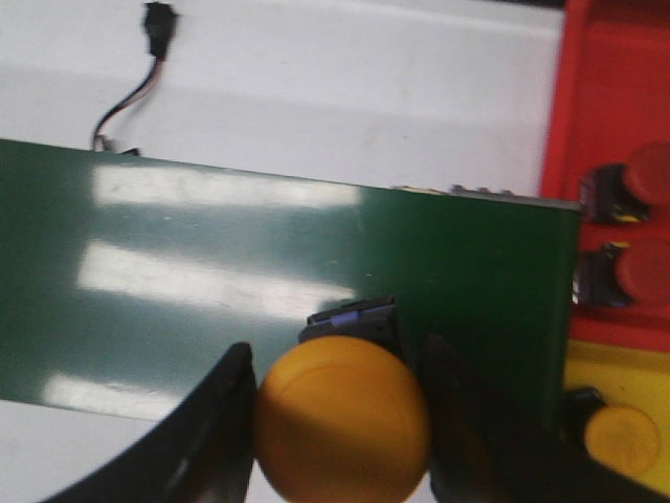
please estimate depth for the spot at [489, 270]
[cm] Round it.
about 29 cm

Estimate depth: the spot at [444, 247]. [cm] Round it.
about 29 cm

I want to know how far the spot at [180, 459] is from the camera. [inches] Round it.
about 3 in

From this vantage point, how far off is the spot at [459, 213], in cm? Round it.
about 30 cm

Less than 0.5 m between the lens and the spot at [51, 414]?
yes

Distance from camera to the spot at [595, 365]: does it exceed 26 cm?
yes

